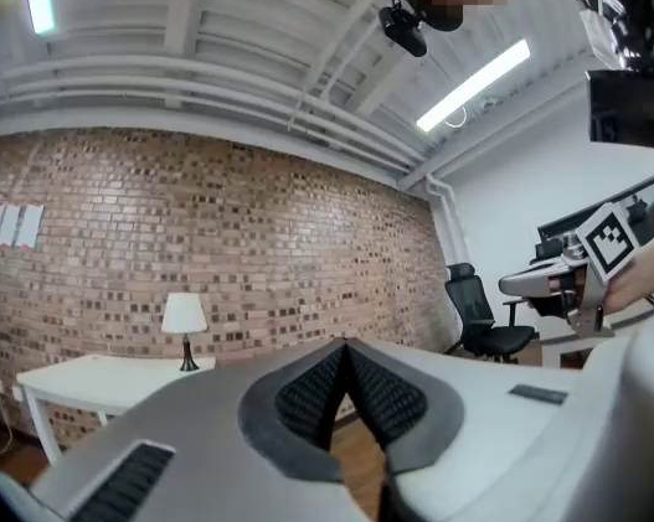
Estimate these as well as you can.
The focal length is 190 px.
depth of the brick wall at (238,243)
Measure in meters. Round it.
1.2

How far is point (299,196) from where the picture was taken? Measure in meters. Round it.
1.5

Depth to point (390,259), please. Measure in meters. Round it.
1.9

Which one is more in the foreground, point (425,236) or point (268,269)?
point (268,269)

